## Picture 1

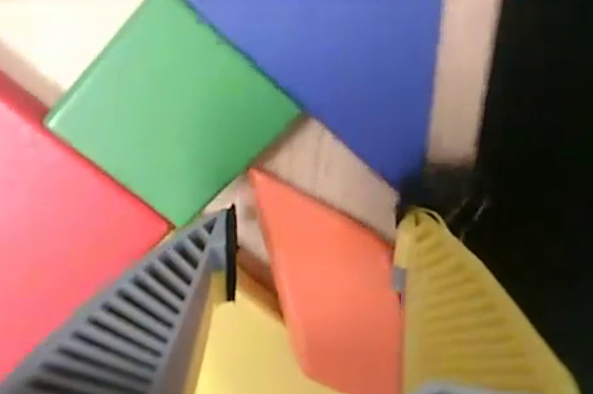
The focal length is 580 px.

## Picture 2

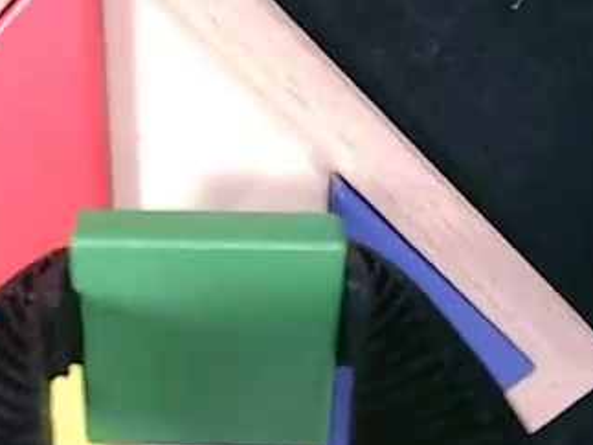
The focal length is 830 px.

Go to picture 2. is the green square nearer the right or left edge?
left
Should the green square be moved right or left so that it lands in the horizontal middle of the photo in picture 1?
right
